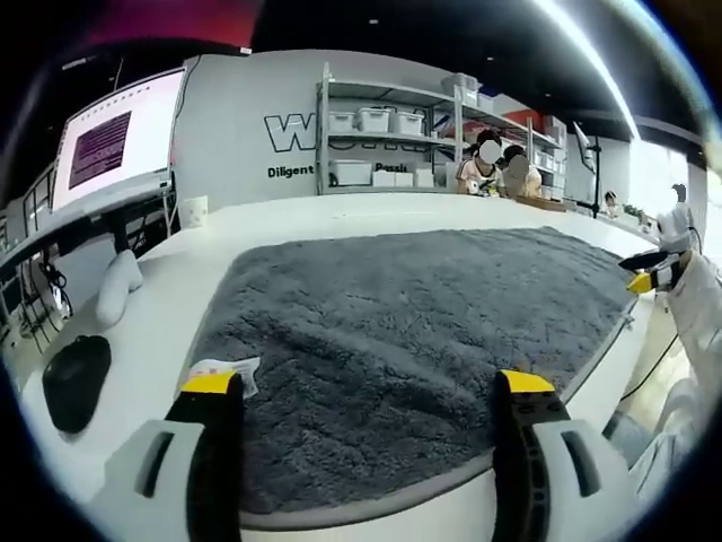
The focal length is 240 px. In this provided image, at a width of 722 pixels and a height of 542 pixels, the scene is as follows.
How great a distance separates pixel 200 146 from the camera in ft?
6.39

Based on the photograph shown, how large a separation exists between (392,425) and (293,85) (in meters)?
3.12

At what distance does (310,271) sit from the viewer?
0.811ft

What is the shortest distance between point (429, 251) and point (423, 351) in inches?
7.73

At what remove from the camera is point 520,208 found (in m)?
0.94

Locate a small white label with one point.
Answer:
[220, 370]

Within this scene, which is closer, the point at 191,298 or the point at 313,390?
the point at 313,390

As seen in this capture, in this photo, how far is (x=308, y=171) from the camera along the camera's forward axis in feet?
8.43

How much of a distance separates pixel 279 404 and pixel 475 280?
210 mm

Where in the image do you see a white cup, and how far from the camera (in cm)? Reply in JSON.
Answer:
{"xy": [195, 211], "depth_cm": 54.4}

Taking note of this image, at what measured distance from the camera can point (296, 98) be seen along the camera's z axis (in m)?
2.17

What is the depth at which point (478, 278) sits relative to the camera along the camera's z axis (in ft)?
0.76

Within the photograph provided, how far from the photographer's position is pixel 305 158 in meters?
2.50

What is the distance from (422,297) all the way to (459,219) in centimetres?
40.7

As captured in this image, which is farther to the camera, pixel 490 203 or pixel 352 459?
pixel 490 203

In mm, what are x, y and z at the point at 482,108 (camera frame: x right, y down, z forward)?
(1523, -2103, 2310)

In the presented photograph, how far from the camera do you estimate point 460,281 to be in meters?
0.23

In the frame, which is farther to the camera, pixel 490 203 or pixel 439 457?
pixel 490 203

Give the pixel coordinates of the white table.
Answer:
(282, 215)

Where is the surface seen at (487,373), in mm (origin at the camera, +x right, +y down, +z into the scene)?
(70, 59, 115)

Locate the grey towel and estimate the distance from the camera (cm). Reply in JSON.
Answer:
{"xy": [406, 328], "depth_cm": 16.0}
